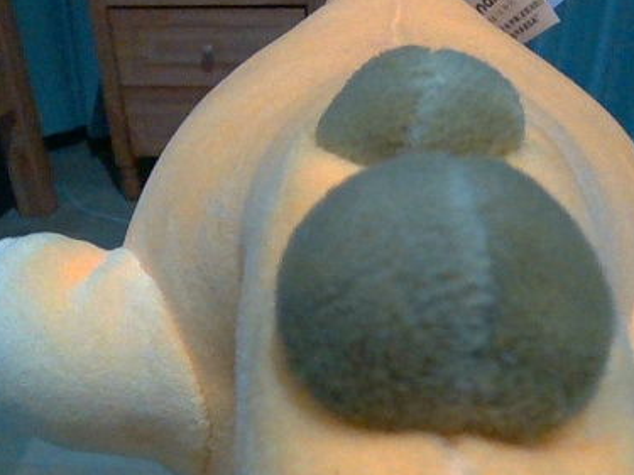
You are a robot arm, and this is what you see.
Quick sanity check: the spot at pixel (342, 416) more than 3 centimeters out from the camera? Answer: Yes.
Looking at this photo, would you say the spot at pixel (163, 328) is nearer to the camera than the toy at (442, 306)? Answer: No.
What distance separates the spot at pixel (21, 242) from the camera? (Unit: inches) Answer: 5.2 inches.
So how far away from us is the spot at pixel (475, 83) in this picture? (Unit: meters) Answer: 0.066 meters.
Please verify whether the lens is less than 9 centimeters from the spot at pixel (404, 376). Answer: Yes.
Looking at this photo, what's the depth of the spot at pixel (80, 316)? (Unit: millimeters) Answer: 121 millimeters.
